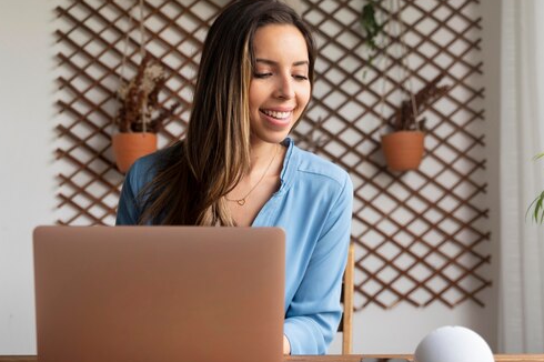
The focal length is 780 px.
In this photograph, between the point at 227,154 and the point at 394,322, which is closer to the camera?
the point at 227,154

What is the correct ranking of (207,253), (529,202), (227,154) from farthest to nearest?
(529,202) → (227,154) → (207,253)

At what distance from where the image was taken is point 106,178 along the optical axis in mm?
3040

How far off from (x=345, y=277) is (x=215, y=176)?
1.61 ft

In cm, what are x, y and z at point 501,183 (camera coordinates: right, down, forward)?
(84, 1, 286)

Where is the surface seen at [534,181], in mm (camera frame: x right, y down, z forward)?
(884, 2, 2619)

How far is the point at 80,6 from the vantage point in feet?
9.98

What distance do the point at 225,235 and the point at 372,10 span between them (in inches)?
90.6

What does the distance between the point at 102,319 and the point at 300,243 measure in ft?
1.99

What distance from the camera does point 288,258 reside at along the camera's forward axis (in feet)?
4.57

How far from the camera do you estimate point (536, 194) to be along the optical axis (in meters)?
2.56

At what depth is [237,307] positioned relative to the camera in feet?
2.75

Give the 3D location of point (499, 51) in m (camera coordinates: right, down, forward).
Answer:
(0.88, -0.50, 3.03)

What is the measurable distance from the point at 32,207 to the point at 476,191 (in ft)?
5.64

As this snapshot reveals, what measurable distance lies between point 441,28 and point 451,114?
342 millimetres

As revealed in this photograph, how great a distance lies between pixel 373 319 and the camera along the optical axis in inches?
120

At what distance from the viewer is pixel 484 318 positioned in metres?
3.03

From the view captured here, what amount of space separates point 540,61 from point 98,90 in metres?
1.63

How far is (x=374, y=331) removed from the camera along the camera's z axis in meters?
3.04

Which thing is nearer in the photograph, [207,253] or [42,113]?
[207,253]

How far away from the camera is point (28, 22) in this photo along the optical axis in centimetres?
302

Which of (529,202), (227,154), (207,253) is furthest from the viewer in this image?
(529,202)

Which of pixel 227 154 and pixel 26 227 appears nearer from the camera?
pixel 227 154
